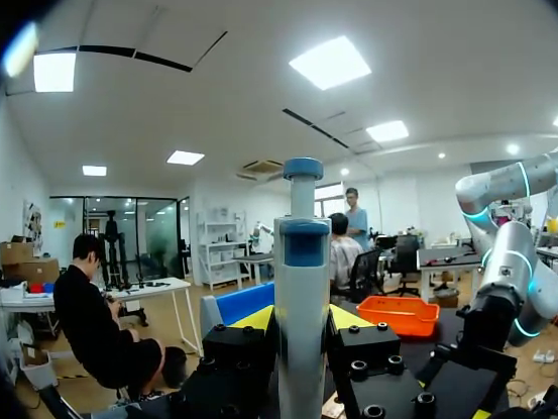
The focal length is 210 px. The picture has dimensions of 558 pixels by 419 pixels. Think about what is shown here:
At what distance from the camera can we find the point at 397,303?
678 mm

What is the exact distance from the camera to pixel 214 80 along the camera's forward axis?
71.38 inches

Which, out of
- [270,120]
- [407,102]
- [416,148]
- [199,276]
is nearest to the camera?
[407,102]

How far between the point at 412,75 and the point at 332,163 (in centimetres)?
287.3

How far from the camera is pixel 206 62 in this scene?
5.020ft

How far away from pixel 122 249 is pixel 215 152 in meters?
2.251

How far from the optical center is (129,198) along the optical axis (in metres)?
4.732

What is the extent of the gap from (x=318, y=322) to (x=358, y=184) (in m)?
5.989

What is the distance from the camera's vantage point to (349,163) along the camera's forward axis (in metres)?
4.402

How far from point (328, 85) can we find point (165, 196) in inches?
208.54

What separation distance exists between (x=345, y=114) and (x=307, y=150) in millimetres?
1348

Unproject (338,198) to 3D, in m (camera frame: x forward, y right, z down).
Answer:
(5.952, 1.690, -0.329)

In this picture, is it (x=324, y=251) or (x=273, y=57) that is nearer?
(x=324, y=251)

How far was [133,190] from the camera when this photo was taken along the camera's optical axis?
482.8 cm

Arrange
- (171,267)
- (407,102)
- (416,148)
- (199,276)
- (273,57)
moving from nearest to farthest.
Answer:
(273,57) < (407,102) < (416,148) < (199,276) < (171,267)

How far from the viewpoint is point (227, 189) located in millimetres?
5425

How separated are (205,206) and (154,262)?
7.251 feet

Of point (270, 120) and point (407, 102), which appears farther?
point (270, 120)

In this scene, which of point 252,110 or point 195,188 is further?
point 195,188

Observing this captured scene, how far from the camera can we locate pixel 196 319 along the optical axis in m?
2.539

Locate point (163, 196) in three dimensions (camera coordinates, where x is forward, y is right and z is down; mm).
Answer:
(5499, -3294, -427)

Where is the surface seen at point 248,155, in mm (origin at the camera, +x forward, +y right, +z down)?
(3977, -584, -1020)

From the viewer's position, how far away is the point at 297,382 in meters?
0.066
